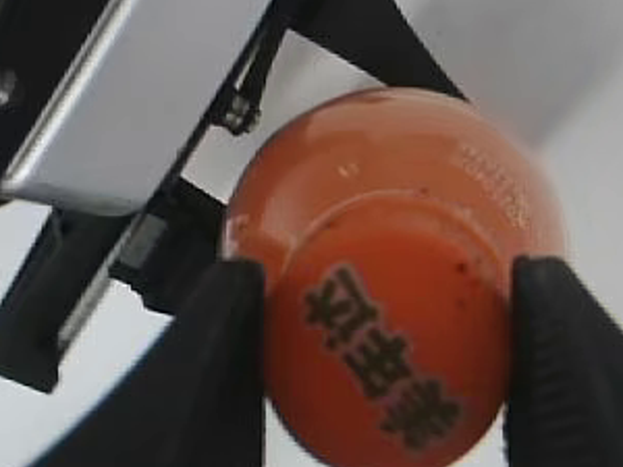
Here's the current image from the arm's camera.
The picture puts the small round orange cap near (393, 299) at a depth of 0.117 m.
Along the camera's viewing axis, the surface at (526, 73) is 0.346 m out.
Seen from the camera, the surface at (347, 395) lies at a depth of 0.118 m.
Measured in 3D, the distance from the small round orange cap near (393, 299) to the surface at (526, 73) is 0.247 m.
